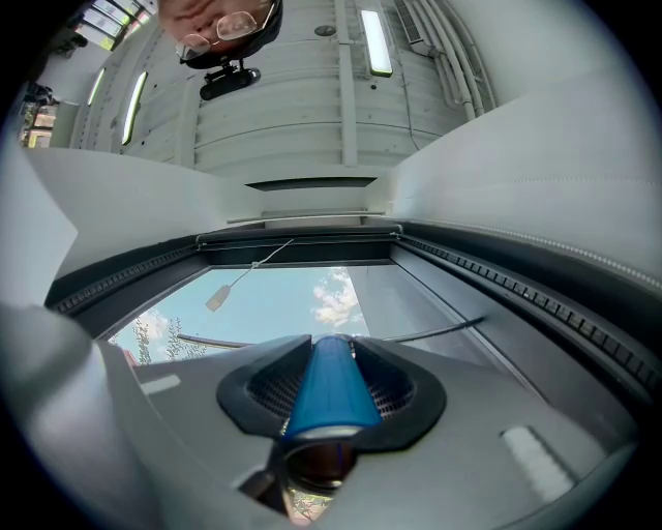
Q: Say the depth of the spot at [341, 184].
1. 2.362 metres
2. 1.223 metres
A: 2.
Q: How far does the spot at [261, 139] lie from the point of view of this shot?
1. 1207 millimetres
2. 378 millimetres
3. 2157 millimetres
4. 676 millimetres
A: 1.
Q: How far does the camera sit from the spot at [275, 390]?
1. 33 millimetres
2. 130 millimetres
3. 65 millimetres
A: 3.
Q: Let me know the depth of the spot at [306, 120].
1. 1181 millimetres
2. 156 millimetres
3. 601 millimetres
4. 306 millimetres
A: 1.
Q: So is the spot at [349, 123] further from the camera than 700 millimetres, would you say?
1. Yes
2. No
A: 1.
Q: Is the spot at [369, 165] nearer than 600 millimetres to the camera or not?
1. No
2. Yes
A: 1.
